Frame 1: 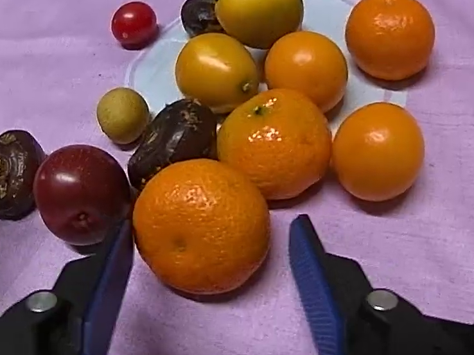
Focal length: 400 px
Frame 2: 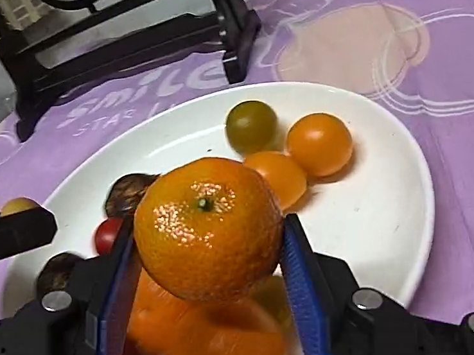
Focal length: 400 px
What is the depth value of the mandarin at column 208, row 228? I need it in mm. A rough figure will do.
103 mm

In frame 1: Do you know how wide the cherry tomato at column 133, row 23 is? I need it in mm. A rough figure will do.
30 mm

